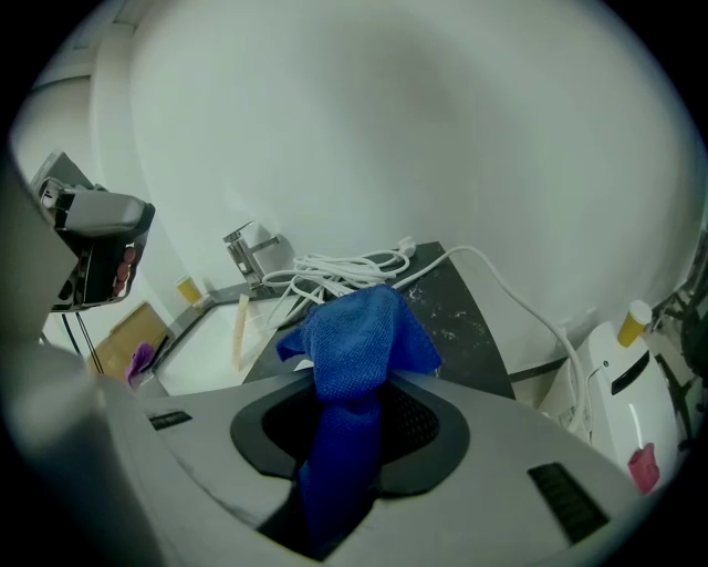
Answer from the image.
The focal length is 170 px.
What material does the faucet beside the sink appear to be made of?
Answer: Shiny metal
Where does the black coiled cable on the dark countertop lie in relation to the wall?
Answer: The coiled cable is white rather than black, and it lies on the countertop close to the wall.
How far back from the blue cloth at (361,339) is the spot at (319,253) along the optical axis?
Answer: 36.4 cm
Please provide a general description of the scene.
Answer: A gripper holds a blue cloth in front of a dark countertop that stands against a plain wall. A coiled cable rests on the counter, with a sink and faucet to the left. A rounded white object with a yellow item on top stands to the right.
